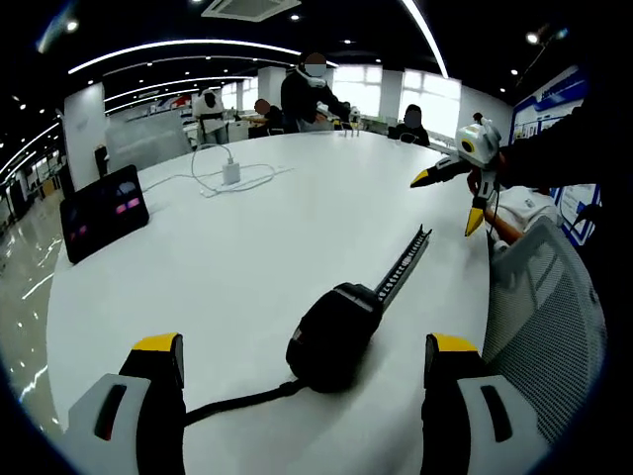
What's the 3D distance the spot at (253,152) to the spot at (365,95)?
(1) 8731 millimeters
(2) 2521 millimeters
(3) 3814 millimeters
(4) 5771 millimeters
4
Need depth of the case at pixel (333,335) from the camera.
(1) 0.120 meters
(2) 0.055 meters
1
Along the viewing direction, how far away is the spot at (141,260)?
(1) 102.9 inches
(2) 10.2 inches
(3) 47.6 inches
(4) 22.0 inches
2
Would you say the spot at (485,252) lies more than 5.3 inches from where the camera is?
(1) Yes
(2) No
1
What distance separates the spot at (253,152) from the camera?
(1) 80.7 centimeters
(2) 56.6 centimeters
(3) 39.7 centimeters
1
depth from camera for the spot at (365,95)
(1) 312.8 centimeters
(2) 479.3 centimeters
2
